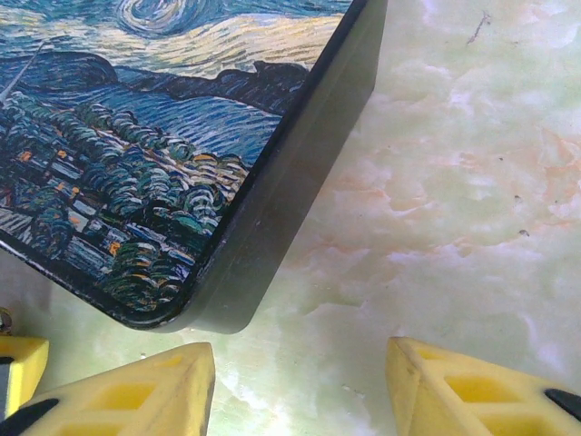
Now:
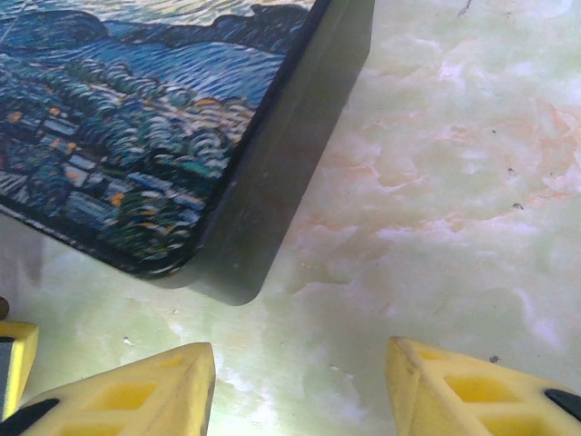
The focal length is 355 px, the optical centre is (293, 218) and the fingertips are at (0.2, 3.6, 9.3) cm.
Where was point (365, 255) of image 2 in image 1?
[376, 278]
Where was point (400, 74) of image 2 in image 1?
[410, 100]
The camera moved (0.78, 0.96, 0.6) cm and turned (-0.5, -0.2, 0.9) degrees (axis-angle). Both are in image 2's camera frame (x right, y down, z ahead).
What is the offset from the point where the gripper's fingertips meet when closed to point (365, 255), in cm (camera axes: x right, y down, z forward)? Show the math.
Match in image 1: (376, 278)
Lens distortion: small
With the camera's turn undone = (376, 278) rotated by (0.5, 0.2, -0.9) degrees = (378, 274)
Parallax in y = 274 − 255 = 19 px
Pixels from centre = 274 − 218 = 56 px
Depth = (focal length × move down − pixels from centre × move ahead) ÷ parallax = (355 × 0.96 − 56 × 0.6) ÷ 19 = (340.8 − 33.6) ÷ 19 = 307.2 ÷ 19 = 16.2 cm
Right of the camera = (x − centre x) × depth ÷ focal length = (365 − 293) × 16.2 ÷ 355 = 3.3 cm
Down from the camera = (y − centre y) × depth ÷ focal length = (255 − 218) × 16.2 ÷ 355 = 1.7 cm
Offset = (right, down, depth) − fingertips = (3.3, 1.7, 16.2) − (0.2, 3.6, 9.3) = (3.1, -1.9, 6.9) cm
Would closing now pinch that exact spot? no
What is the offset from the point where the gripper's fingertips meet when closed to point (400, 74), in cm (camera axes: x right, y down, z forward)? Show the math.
Match in image 1: (410, 100)
Lens distortion: small
With the camera's turn undone = (410, 100) rotated by (0.5, 0.2, -0.9) degrees = (410, 95)
Parallax in y = 95 − 74 = 21 px
Pixels from centre = 95 − 218 = -123 px
Depth = (focal length × move down − pixels from centre × move ahead) ÷ parallax = (355 × 0.96 − (-123) × 0.6) ÷ 21 = (340.8 − (-73.8)) ÷ 21 = 414.6 ÷ 21 = 19.7 cm
Right of the camera = (x − centre x) × depth ÷ focal length = (400 − 293) × 19.7 ÷ 355 = 5.9 cm
Down from the camera = (y − centre y) × depth ÷ focal length = (74 − 218) × 19.7 ÷ 355 = -8.0 cm
Offset = (right, down, depth) − fingertips = (5.9, -8.0, 19.7) − (0.2, 3.6, 9.3) = (5.7, -11.6, 10.4) cm
Would closing now pinch that exact spot? no
